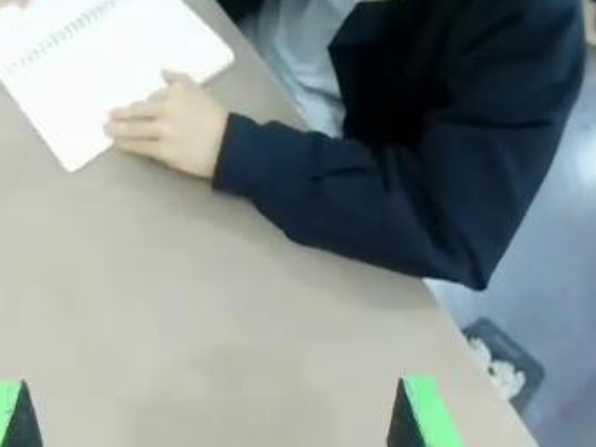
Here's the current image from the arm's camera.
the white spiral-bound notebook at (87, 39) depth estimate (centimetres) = 63.6
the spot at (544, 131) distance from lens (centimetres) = 52.5
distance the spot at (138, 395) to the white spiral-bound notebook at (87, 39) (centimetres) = 37.5
